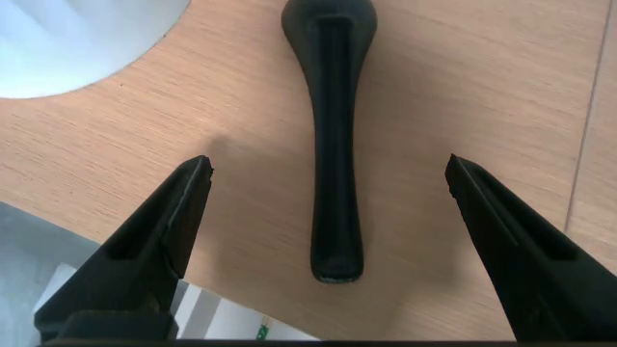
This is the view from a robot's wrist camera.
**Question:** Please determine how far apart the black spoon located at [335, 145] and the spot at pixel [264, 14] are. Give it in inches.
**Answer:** ~3.6 inches.

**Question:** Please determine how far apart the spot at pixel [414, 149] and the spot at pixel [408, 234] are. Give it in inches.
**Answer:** ~1.7 inches.

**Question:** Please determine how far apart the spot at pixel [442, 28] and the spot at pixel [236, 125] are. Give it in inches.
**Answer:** ~5.1 inches.

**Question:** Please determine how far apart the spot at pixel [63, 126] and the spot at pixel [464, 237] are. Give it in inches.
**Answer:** ~8.1 inches.

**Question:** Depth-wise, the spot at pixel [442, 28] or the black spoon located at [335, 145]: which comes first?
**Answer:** The black spoon located at [335, 145].

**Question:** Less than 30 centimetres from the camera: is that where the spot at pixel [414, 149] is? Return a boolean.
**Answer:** True

